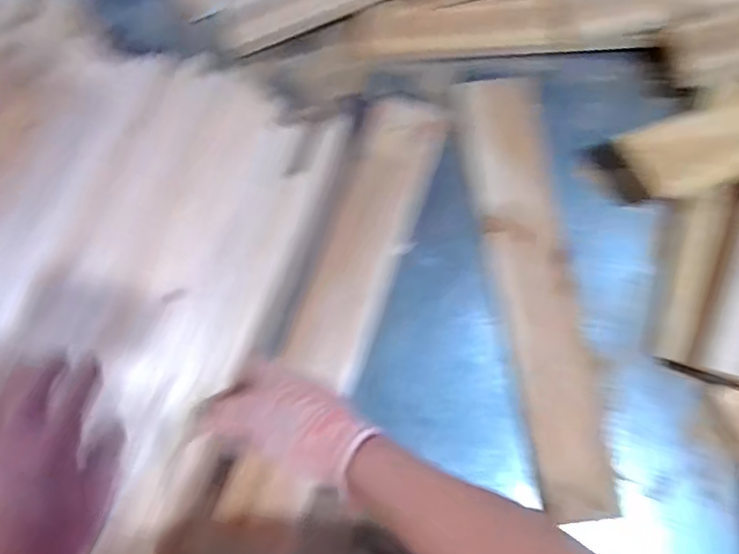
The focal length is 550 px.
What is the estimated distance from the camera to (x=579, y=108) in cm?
66.1

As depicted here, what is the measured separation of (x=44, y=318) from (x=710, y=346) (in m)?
0.660

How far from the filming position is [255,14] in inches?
27.08

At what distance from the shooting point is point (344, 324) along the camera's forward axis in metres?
0.579

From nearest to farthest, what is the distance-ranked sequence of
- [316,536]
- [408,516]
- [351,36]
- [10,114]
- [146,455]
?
[408,516]
[146,455]
[10,114]
[351,36]
[316,536]

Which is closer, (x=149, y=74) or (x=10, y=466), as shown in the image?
(x=10, y=466)

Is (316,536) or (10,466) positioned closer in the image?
(10,466)

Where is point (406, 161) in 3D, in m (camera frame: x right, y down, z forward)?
(0.044, -0.136, 0.643)

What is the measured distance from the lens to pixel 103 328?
1.712ft

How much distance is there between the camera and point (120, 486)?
47.8 cm

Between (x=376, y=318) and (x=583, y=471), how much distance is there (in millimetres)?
257

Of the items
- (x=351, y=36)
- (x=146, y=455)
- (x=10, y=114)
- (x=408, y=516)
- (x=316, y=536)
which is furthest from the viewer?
(x=316, y=536)

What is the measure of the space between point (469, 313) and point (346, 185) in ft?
0.648

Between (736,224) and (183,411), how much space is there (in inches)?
23.39

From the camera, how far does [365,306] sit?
0.590m

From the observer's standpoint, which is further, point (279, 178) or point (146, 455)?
point (279, 178)

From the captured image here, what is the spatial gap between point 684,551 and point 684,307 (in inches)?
9.78

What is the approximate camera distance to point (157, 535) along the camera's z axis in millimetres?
478

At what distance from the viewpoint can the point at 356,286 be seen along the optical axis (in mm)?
593

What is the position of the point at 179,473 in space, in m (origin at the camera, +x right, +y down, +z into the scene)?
(-0.168, 0.174, 0.483)

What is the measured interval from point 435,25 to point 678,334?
1.545 feet

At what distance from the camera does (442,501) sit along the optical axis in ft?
1.150

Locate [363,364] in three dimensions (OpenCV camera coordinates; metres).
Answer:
(-0.006, 0.092, 0.574)
